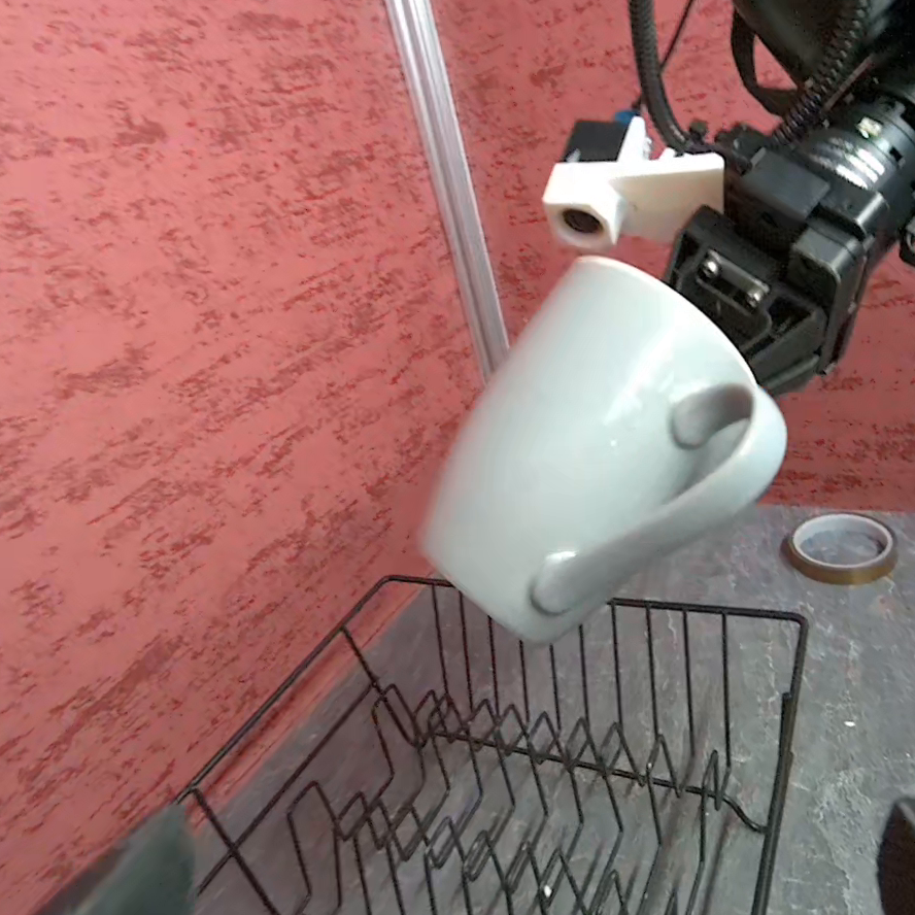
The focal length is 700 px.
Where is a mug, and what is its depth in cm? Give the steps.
Location: (619, 443)
Edges: (488, 613), (711, 322)
Size in pixels = √((711 - 488)² + (613 - 322)²) = 367 px
Physical size ≈ 10.3 cm
Distance from the camera = focal length · physical size / size in pixels = 700 · 10.3 / 367 = 19.6 cm
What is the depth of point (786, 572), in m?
0.65
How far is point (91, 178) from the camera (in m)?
0.48
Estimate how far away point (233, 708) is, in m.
0.59
